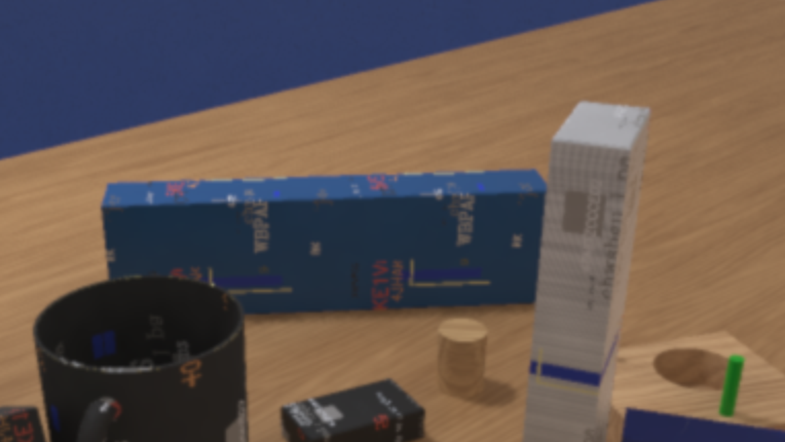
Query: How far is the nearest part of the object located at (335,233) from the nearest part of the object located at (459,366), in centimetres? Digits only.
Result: 7.6
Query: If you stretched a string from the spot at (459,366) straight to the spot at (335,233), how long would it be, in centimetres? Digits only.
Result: 11.8
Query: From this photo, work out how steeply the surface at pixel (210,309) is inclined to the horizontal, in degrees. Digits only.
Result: 90
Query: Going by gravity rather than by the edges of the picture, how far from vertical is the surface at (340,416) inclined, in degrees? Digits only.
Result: 90
